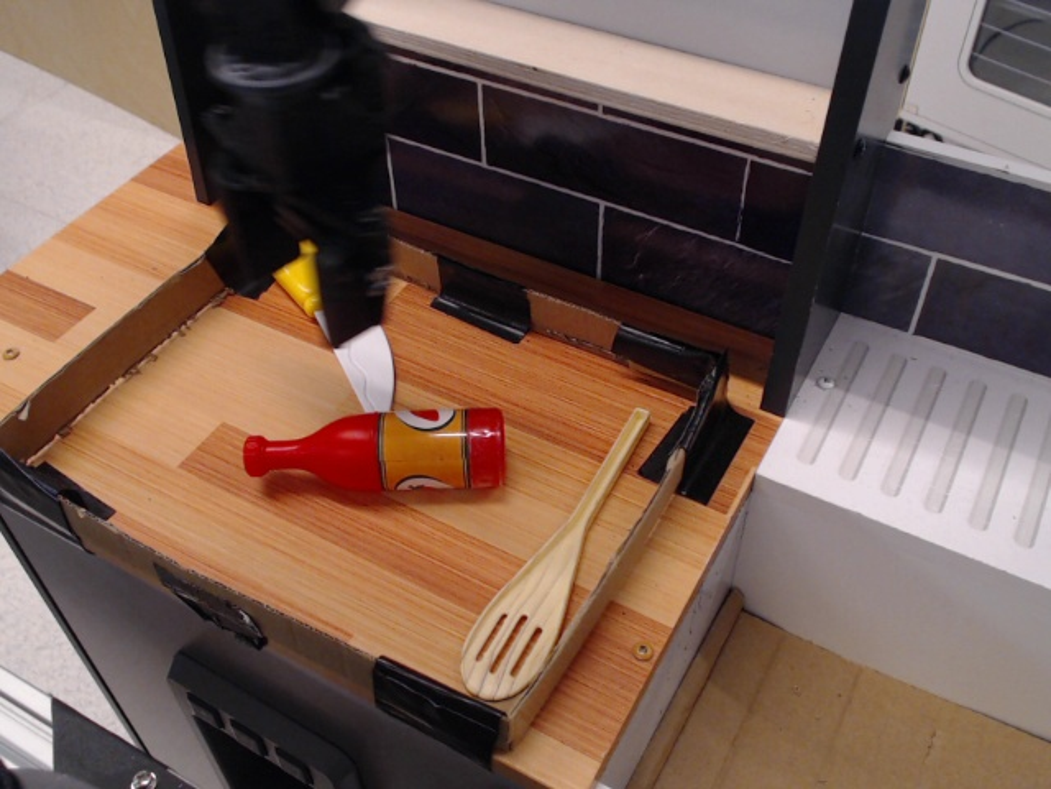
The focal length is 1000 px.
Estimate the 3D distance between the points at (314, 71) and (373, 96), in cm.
3.4
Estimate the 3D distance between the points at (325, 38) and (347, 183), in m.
0.049
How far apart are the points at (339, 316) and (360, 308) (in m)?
0.016
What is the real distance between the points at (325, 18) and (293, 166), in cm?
5.2
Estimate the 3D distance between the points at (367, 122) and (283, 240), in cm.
8.0
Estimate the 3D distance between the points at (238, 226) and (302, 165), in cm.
6.1
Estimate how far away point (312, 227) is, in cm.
36.7
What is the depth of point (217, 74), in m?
0.321
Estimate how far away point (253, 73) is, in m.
0.319
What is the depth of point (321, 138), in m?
0.348
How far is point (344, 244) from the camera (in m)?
0.353
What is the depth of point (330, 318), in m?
0.377
